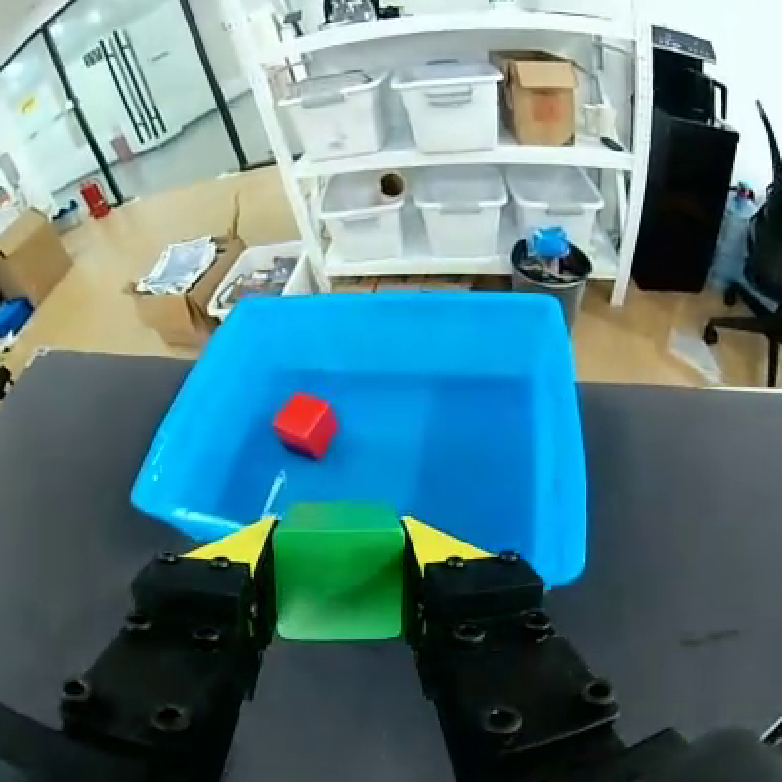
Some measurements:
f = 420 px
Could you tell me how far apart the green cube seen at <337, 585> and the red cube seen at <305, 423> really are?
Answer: around 16.4cm
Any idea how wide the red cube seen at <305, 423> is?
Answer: around 3.8cm
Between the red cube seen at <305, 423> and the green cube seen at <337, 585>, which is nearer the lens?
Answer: the green cube
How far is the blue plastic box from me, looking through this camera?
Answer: around 27.4cm
